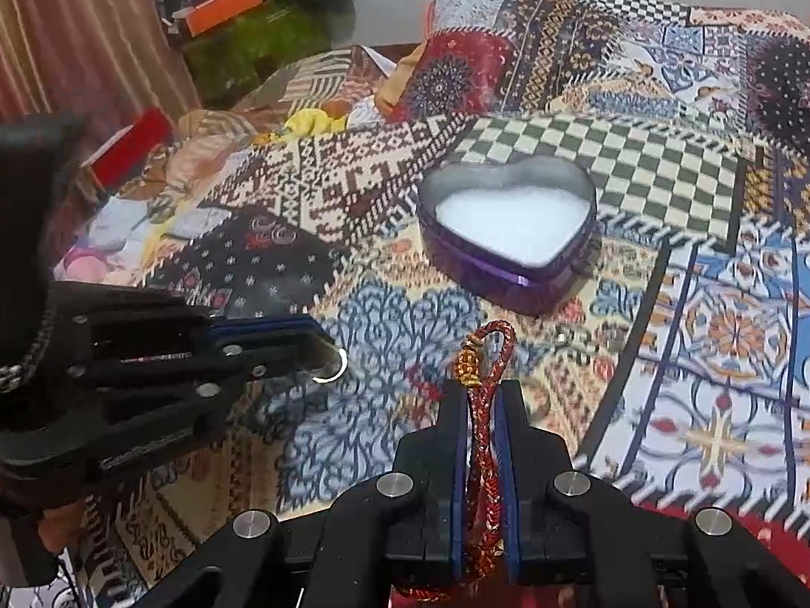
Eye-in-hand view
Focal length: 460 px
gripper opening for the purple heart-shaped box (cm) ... 8.8
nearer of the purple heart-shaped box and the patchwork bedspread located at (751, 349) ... patchwork bedspread
